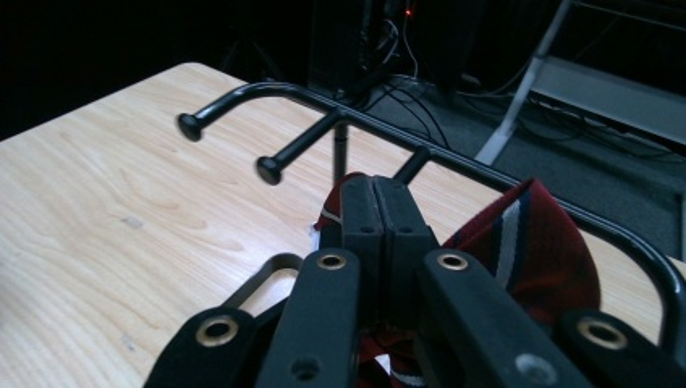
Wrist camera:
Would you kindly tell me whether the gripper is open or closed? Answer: It looks closed.
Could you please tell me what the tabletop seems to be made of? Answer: The tabletop seems to be made of light-coloured wood or a wood-effect laminate.
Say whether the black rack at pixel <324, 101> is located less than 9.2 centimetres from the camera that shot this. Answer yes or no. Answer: no
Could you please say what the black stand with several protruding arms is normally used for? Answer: A stand like that is normally used for hanging things on its arms.
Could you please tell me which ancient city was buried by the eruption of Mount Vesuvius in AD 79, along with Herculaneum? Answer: The Roman city of Pompeii was buried along with Herculaneum.
